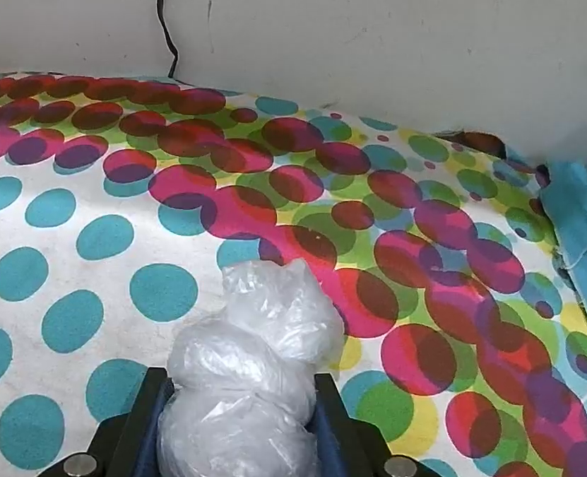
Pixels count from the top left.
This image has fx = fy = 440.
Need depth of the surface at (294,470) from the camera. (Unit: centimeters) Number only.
8.5
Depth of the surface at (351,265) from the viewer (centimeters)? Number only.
16.6
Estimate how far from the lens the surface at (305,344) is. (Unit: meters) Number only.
0.109
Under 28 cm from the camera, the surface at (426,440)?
Yes.
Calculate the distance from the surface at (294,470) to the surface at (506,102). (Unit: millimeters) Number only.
232
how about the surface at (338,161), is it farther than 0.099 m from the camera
Yes.
